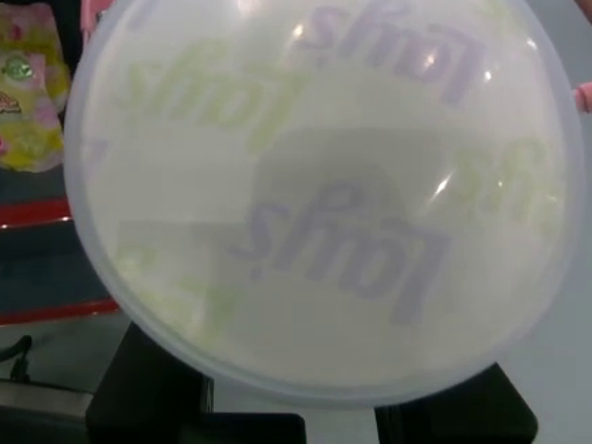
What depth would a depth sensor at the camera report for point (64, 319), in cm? 107.6 cm
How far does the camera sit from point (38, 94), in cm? 57.5 cm
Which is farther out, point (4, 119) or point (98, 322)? point (98, 322)
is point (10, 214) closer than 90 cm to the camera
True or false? true
